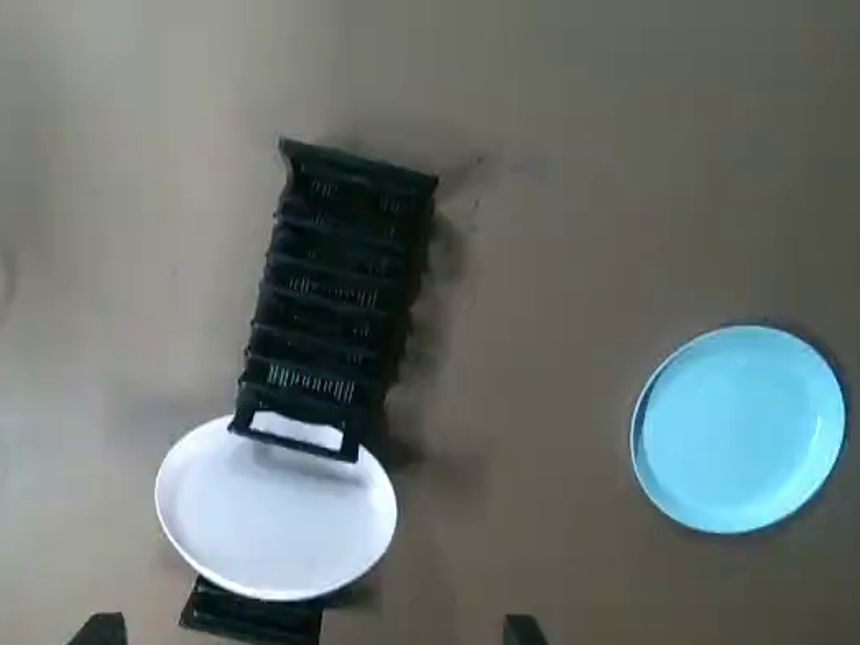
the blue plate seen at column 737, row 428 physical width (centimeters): 18.0
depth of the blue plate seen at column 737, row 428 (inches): 22.2
